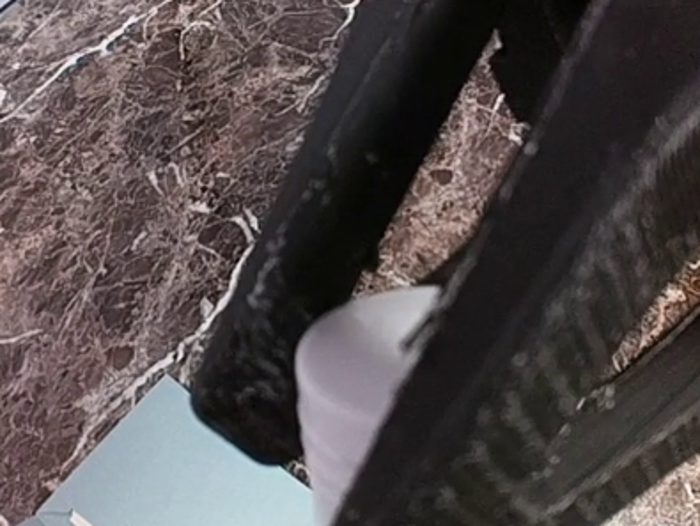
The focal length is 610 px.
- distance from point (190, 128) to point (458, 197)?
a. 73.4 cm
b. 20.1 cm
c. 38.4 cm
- b. 20.1 cm
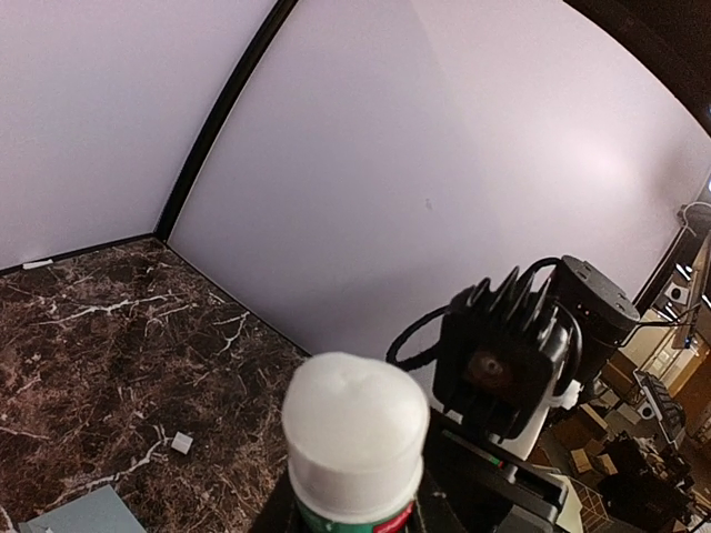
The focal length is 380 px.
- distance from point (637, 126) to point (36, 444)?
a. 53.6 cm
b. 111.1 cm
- b. 111.1 cm
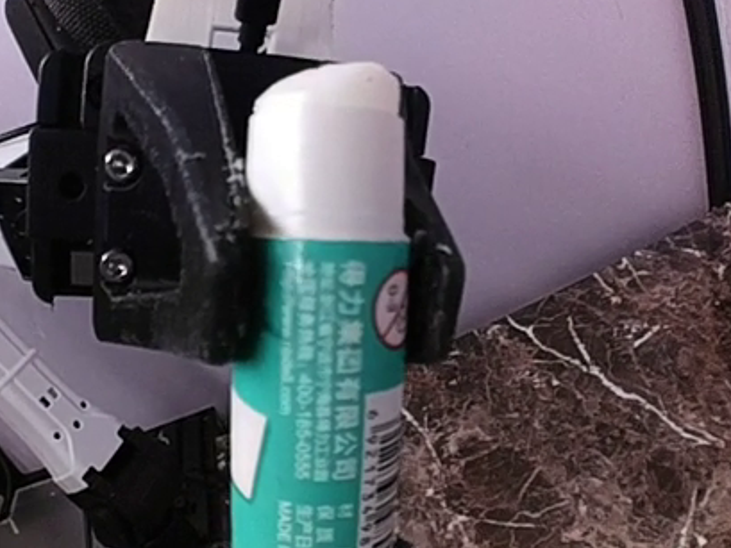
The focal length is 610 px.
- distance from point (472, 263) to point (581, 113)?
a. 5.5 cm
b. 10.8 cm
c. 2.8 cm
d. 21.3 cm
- d. 21.3 cm
